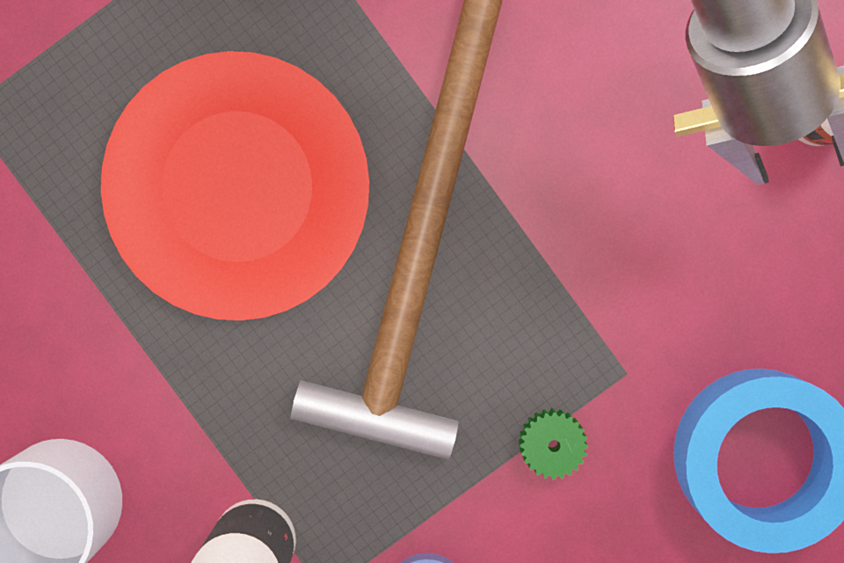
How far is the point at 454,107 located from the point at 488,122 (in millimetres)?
36

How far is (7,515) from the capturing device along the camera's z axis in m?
1.002

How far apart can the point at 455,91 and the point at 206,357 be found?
0.247 m

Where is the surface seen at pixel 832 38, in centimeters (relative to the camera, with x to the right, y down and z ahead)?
(27.7, -16.4, 99.0)

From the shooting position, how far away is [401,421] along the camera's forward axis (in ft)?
3.205

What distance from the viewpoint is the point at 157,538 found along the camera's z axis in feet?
3.304

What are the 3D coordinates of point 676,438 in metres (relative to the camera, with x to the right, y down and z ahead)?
(0.173, 0.107, 0.999)

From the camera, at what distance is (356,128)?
99.3 cm

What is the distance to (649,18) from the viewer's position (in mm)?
989

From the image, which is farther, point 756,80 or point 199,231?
point 199,231

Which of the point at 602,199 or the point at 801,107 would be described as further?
the point at 602,199

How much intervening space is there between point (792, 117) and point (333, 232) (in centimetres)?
36.1

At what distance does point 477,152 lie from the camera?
0.994 meters

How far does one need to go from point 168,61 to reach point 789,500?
0.516 meters

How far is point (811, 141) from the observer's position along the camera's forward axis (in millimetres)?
973

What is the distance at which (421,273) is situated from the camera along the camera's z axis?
973mm

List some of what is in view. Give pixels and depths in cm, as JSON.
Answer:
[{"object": "plate", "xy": [235, 186], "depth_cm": 99.0}, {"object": "gear", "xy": [558, 454], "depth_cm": 98.3}]
